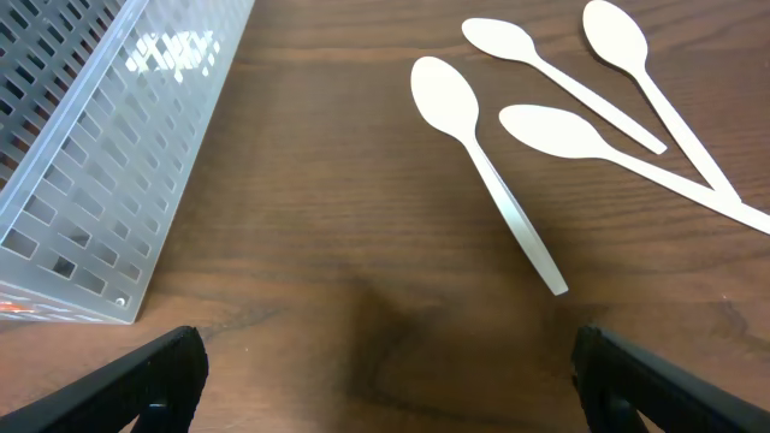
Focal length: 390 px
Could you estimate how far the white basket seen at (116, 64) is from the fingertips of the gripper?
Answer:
~179 mm
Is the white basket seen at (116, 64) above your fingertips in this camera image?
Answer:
yes
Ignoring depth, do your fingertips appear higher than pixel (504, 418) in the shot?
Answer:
yes
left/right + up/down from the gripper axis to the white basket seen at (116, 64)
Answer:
left 122 mm, up 60 mm
